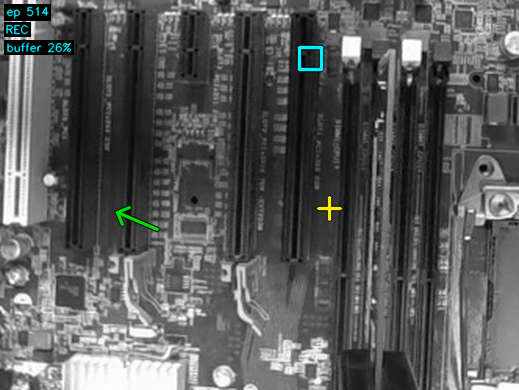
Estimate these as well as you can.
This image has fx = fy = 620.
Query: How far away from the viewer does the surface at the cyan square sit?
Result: about 0.218 meters
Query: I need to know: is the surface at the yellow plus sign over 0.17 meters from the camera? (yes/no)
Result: yes
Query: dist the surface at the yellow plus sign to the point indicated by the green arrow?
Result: about 0.080 meters
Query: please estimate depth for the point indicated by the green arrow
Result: about 0.241 meters
